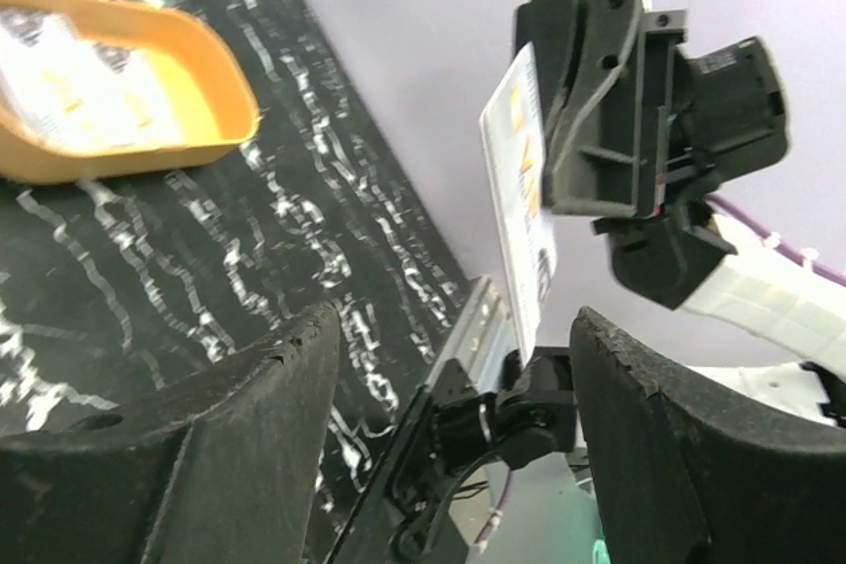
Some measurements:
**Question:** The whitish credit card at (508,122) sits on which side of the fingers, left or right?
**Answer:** right

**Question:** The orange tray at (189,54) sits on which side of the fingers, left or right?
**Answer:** left

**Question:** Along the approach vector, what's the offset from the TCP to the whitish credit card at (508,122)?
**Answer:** ~0.043 m

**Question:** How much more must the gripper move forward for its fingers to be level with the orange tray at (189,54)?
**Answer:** ~0.301 m

